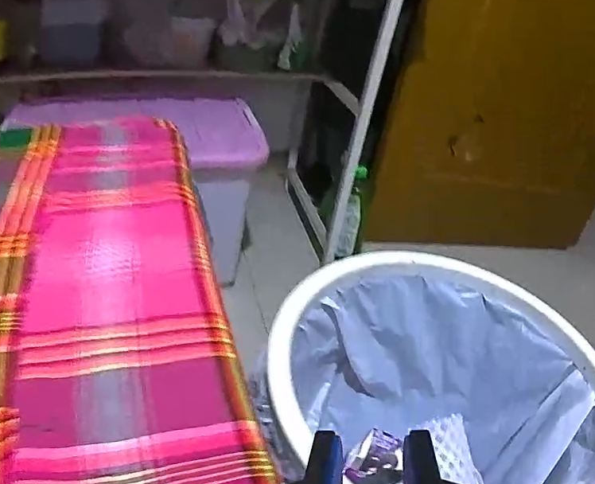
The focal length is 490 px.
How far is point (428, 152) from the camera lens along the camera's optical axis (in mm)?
1160

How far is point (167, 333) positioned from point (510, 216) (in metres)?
1.316

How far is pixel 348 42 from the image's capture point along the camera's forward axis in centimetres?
111.8

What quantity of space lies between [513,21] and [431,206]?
0.530 metres

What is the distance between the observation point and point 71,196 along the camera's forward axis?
32.0 cm

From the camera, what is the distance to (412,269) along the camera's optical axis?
0.364 m

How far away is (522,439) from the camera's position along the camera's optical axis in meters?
0.320

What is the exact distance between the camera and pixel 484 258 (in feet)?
4.409

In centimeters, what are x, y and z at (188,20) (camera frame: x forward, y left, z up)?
(100.9, 25.7, 50.2)

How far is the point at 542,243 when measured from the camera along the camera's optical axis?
4.751ft

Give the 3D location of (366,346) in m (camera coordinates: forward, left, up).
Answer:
(0.372, -0.053, -0.081)

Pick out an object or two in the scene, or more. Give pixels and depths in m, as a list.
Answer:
- counter (129, 319): 0.232 m

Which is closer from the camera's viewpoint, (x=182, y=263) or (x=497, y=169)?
(x=182, y=263)

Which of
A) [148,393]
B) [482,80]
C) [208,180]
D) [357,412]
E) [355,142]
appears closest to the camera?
[148,393]

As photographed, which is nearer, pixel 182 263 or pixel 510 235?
pixel 182 263

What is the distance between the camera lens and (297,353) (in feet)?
0.990

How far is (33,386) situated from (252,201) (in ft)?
3.974

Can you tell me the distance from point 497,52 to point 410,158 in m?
0.342
